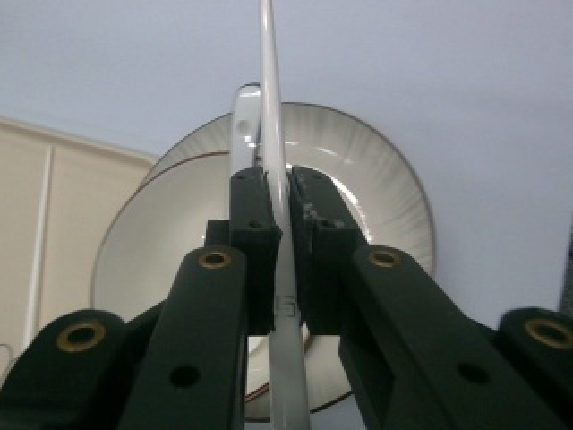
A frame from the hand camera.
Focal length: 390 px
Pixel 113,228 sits 185 mm from the camera.
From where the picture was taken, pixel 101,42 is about 370 mm away.
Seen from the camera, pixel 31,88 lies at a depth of 371 mm.
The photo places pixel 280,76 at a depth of 287 mm.
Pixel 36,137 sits 331 mm from the camera.
